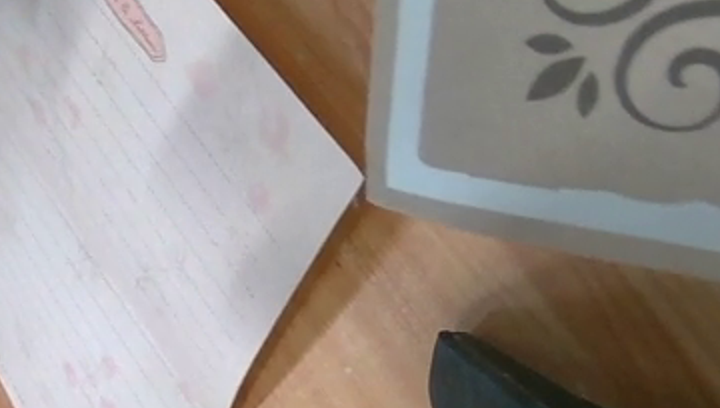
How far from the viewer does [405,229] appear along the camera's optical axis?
15.6cm

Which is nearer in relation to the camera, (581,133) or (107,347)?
(581,133)

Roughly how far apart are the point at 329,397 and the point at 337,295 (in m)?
0.024

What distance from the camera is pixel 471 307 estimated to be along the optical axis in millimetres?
151

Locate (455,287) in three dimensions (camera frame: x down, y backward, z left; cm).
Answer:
(1.4, -15.2, -1.6)

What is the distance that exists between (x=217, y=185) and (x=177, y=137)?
0.051 feet

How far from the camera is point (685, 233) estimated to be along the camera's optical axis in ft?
0.269

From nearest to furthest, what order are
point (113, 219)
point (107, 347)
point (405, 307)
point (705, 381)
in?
point (705, 381) < point (405, 307) < point (113, 219) < point (107, 347)

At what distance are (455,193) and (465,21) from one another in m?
0.017

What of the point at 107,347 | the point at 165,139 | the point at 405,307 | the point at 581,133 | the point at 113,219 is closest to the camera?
the point at 581,133

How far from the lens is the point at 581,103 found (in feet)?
0.264

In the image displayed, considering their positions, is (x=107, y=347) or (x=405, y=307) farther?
(x=107, y=347)

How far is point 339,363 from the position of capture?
0.176 metres

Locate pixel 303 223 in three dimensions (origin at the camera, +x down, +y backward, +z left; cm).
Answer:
(0.3, -15.4, 1.1)

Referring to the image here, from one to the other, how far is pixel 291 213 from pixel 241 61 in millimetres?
29

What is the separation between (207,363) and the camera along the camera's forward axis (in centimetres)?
19.4

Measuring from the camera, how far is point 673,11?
0.248ft

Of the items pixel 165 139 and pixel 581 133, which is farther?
pixel 165 139

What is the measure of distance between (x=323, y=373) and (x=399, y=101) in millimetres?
106

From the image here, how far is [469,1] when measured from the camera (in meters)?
0.080

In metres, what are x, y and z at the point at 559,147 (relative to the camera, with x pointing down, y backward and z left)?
(-0.005, -0.082, -0.018)

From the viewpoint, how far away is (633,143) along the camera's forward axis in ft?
0.264

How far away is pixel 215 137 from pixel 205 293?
3.6 cm
